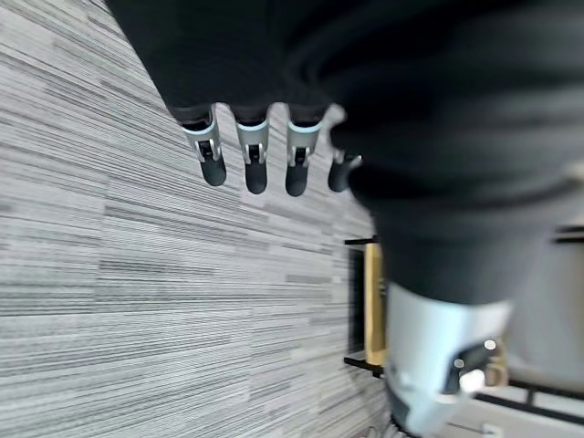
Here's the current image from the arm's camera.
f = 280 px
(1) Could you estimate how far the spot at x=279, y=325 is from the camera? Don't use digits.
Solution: Ninety-eight centimetres.
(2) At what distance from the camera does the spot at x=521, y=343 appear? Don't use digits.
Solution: One hundred nine centimetres.
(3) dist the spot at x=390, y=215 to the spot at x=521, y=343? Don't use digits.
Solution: One hundred thirty-eight centimetres.
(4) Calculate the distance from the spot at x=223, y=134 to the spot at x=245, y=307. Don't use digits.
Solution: Fifty-three centimetres.
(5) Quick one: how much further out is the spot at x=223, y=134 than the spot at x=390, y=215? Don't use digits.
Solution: Seventy-seven centimetres.
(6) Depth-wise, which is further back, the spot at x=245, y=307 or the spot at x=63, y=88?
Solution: The spot at x=245, y=307.
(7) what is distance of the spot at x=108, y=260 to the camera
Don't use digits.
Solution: Sixty-one centimetres.
